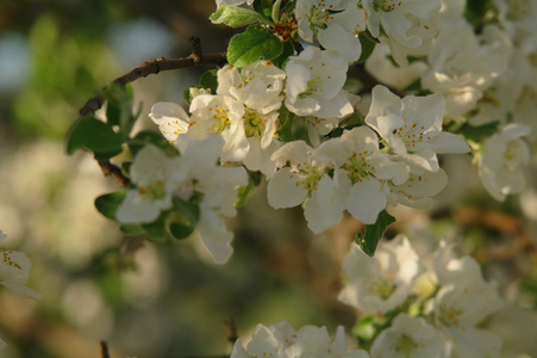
Which lies at a shorter distance from the camera: the flower center at (x=411, y=135) or the blurred white flower at (x=380, y=276)? flower center
What width must the gripper clear to close on the blurred white flower at (x=380, y=276), in inches? Number only. 1.5
need width of the flower center at (x=411, y=135)
I need it in inches. Number only. 0.4
What is the true 3D distance from the flower center at (x=411, y=135) to the blurred white flower at (x=380, y=276), in inches? Number only. 4.7
Next: overall length of the white blossom at (x=212, y=192). I need it in inches. Number only. 1.8
Can u tell how long the flower cluster at (x=331, y=156) is
I need it in inches. Number only. 4.6
